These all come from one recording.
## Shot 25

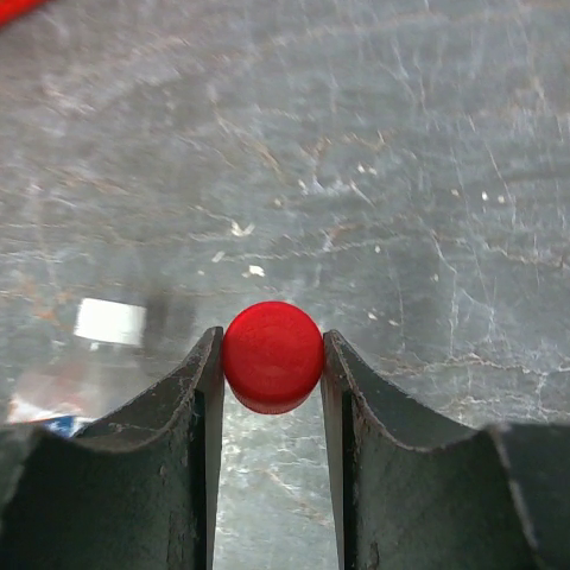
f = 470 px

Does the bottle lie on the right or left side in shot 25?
left
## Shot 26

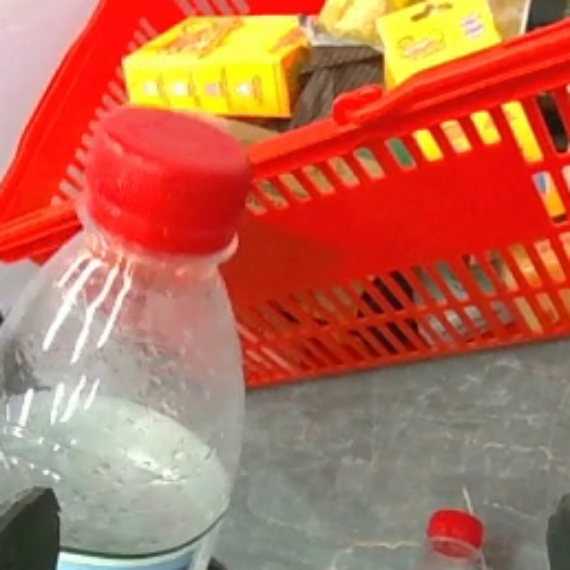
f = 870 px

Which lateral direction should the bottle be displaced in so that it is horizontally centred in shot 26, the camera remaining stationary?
right
